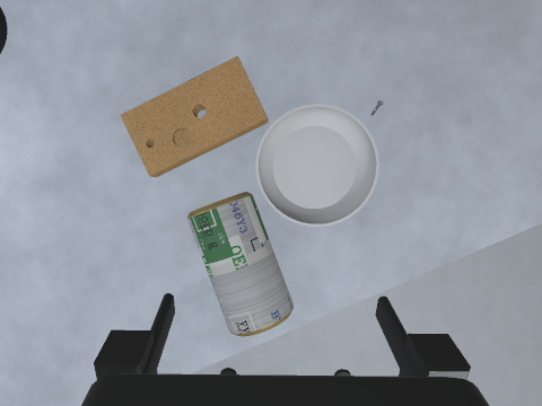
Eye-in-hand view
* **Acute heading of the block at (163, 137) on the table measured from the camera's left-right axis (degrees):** 26
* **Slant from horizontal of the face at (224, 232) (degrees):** 1
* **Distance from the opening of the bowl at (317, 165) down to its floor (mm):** 24
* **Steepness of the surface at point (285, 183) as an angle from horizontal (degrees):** 0
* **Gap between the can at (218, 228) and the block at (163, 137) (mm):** 51
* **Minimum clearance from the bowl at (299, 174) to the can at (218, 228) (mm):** 9
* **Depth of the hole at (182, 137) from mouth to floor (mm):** 6
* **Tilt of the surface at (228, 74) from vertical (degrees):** 90
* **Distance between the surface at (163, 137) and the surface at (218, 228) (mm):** 115
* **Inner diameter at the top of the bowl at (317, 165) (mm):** 111
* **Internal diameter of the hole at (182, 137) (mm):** 19
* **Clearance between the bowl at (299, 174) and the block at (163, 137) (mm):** 9
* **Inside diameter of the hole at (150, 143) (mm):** 8
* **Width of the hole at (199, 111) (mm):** 13
